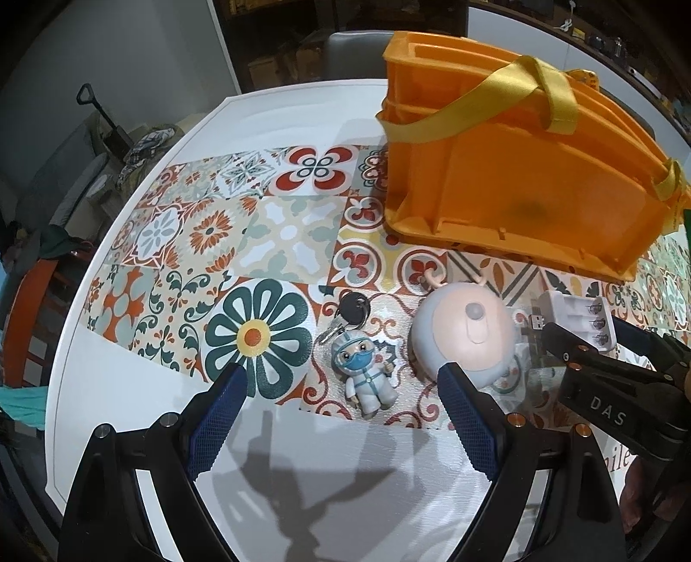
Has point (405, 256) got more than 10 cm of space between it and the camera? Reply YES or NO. YES
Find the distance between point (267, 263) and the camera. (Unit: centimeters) The camera's distance to point (267, 263) comes out to 21.9 cm.
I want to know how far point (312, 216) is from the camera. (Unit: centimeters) The depth of point (312, 216) is 23.8 cm.
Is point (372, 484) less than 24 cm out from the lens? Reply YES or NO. YES
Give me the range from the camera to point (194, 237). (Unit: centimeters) The distance from the camera to point (194, 237) is 24.7 cm.
